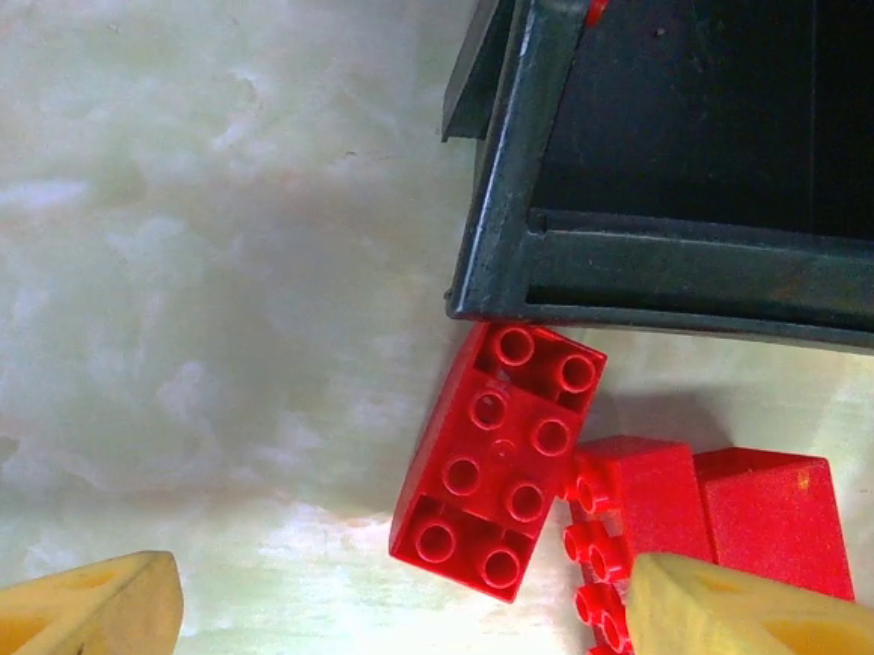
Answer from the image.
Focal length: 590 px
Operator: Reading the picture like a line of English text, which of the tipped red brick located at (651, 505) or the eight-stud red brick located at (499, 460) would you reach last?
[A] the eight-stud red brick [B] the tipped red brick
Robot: [B] the tipped red brick
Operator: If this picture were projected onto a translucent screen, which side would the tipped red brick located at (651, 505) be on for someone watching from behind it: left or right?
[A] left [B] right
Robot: [A] left
